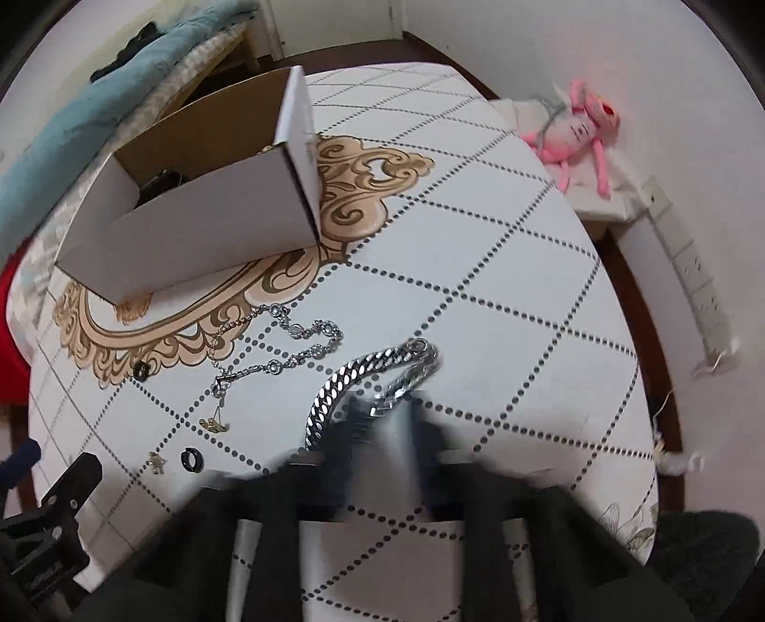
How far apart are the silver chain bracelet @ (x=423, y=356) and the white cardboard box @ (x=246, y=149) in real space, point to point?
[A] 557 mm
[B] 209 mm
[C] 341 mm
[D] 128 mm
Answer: [B] 209 mm
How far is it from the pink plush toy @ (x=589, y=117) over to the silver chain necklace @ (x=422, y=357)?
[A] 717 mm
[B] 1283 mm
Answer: [A] 717 mm
